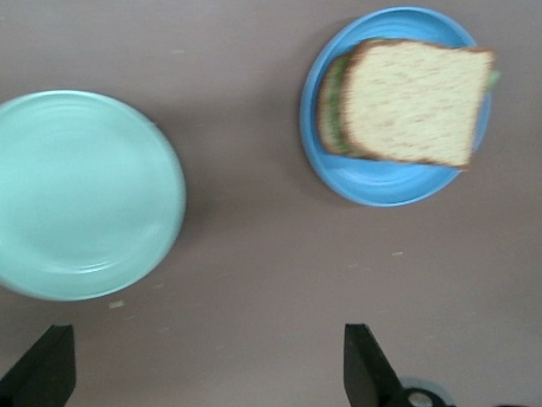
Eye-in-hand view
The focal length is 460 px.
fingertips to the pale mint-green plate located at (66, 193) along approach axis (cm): 26.7
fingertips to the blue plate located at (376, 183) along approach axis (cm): 32.4
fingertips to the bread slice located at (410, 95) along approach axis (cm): 26.7
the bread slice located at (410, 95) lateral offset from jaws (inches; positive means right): 6.6
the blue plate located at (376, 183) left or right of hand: right
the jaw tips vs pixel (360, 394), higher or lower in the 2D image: higher
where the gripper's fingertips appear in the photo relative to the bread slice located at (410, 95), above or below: below
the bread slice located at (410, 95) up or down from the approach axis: up
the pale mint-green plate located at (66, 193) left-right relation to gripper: left
